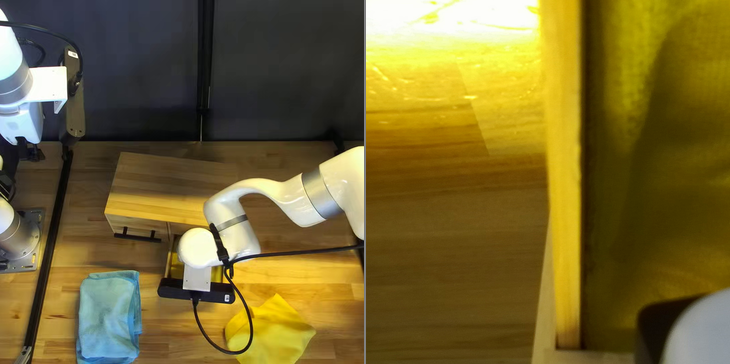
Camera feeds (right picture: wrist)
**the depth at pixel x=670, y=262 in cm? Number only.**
19.0

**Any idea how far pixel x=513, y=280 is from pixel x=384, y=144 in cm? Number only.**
10.5

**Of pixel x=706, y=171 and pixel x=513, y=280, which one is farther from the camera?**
pixel x=513, y=280

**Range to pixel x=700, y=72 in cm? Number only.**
14.1

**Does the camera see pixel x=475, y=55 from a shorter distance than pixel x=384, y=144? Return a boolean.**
True

